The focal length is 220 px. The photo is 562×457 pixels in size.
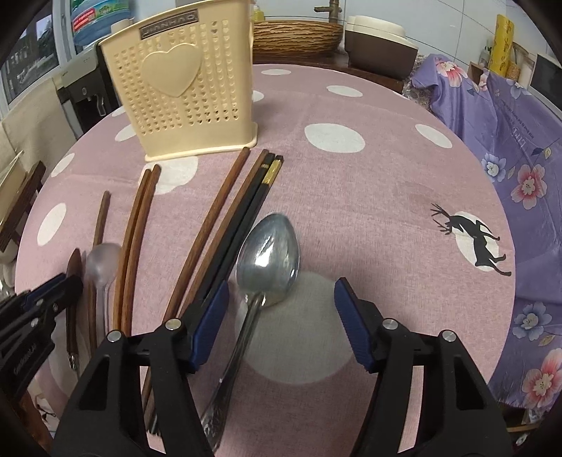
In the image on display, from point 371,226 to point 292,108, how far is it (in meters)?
0.212

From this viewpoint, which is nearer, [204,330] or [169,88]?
[204,330]

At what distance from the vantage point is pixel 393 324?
7.1 cm

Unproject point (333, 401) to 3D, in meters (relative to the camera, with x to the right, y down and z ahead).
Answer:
(0.028, 0.092, 0.085)

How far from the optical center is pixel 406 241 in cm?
14.4

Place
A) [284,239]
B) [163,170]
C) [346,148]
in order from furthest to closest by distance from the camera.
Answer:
1. [346,148]
2. [163,170]
3. [284,239]

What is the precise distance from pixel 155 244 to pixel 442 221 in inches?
9.48

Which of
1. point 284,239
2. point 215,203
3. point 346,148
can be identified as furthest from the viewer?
point 346,148

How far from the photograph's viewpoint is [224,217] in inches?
5.97

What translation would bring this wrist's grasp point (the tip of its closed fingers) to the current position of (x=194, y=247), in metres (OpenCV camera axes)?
(-0.060, -0.023, 0.007)

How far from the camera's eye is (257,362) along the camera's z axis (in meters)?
0.099

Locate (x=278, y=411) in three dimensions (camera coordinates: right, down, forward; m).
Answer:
(-0.002, 0.096, 0.082)

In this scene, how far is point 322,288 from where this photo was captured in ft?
0.409

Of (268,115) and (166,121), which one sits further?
(268,115)

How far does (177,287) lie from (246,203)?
0.252ft

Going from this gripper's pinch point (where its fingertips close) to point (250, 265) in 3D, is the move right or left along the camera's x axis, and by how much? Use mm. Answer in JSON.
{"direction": "left", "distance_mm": 18}

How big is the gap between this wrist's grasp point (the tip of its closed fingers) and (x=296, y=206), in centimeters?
6.2

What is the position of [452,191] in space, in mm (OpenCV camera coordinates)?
(186, -39, 179)

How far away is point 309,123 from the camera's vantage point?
0.796 feet

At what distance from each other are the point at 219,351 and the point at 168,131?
19.9 cm

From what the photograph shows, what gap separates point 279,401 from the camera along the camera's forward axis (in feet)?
0.280

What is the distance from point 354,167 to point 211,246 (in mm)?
146

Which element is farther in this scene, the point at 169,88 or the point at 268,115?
the point at 268,115

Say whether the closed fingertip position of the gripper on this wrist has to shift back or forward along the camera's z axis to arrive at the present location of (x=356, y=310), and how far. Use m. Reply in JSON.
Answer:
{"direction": "back", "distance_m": 0.044}

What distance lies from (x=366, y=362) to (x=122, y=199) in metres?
0.231

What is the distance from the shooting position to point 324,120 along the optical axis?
249 mm

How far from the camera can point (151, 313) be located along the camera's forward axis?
0.366 feet
